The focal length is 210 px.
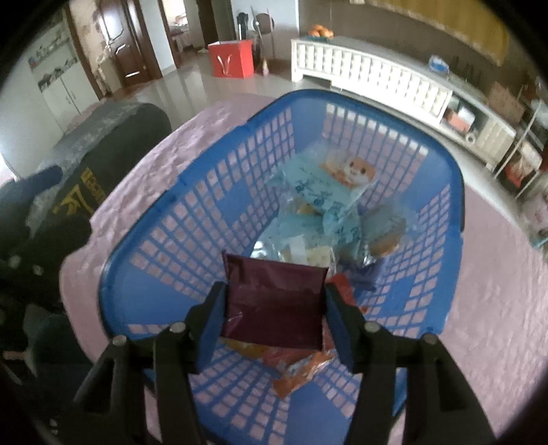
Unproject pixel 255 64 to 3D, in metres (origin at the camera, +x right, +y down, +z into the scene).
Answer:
(-0.168, -1.445, 1.377)

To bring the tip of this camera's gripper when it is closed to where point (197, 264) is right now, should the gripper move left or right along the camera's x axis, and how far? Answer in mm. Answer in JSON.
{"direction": "left", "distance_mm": 68}

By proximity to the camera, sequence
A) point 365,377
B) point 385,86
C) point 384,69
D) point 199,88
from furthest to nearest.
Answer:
point 199,88
point 385,86
point 384,69
point 365,377

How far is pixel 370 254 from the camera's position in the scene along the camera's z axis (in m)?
0.173

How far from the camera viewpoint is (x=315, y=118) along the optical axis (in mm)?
186

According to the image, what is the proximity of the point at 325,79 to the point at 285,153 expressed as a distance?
5.198 ft

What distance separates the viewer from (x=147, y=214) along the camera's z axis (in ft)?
0.364

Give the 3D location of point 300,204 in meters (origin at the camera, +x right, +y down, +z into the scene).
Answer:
(0.023, -0.025, 0.190)

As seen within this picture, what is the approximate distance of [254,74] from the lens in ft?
4.595

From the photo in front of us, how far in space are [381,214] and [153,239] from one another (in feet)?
0.600

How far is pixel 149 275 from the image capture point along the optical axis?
12.5 cm

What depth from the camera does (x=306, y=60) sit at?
1.077 meters

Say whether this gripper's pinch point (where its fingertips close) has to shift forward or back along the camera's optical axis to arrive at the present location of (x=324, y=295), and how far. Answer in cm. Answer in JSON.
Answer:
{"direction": "back", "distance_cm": 2.6}

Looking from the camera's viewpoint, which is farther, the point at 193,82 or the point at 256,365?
the point at 193,82

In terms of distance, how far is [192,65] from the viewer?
1.824m

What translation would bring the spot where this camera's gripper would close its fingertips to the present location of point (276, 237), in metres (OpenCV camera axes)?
(0.000, -0.031, 0.063)

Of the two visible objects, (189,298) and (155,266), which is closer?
(155,266)

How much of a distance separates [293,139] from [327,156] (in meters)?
0.044

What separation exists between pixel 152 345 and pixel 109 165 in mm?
588

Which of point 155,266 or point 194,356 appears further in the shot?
point 155,266

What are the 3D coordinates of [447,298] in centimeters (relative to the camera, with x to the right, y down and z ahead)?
(8.9, 3.4, 7.7)

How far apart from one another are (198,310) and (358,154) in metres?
0.194

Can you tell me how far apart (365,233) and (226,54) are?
5.915ft

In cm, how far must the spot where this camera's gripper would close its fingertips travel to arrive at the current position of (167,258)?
8.2

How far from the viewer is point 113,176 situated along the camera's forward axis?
0.442 meters

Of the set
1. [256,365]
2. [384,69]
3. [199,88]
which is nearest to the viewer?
[256,365]

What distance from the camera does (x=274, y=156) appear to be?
0.639ft
